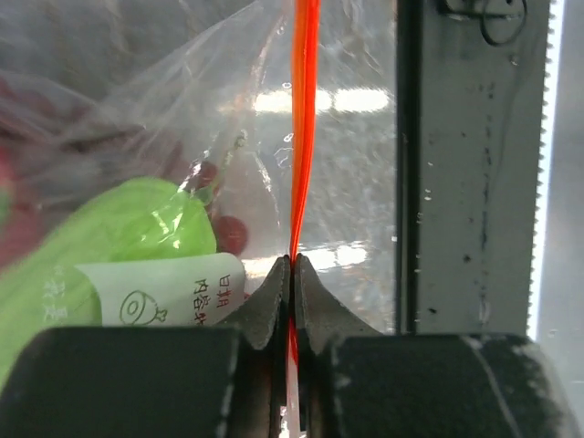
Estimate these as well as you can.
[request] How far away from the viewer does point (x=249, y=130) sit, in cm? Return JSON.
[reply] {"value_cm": 22.9}
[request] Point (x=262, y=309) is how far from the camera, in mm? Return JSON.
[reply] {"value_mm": 90}
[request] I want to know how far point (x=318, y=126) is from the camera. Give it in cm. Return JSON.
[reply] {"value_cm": 24.1}
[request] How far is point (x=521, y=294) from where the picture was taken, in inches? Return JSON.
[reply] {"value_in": 12.3}
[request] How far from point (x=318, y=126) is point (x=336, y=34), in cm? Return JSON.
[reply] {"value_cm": 6.1}
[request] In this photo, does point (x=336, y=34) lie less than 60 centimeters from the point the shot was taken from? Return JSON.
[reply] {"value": true}
